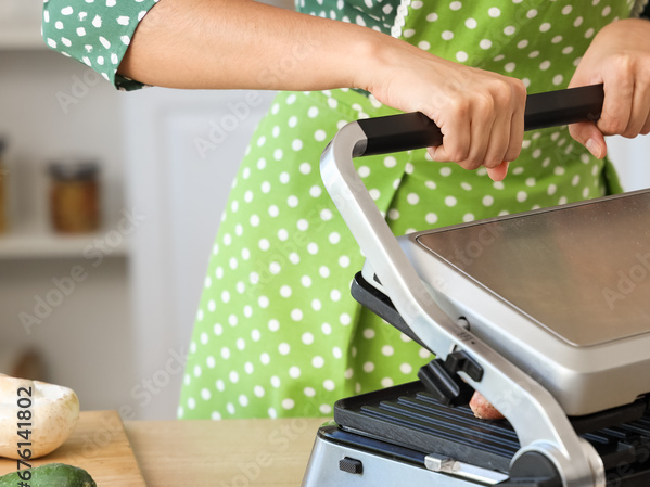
### From this vantage point, how far off is the glass jar at pixel column 74, row 196 in millimetres? Number only.
2955

### Can you measure the stainless steel grill lid at pixel column 646, row 259 to the panini press at pixel column 634, row 368 in millimetres? Number only.
108

### What is the distance between the camera and the spot at column 540, row 332 in millimetres? Number only.
1015

### Which is farther away in this picture, the spot at column 113, row 5 or the spot at column 397, row 276?
spot at column 113, row 5

### distance from camera to the stainless steel grill lid in millimetres? Number only.
1100

### Say the depth of the panini press. (in millimetres) Number only.
1011

### Is the gap between the camera and the spot at column 300, row 65 smaller than 900 millimetres? Return a boolean.
false

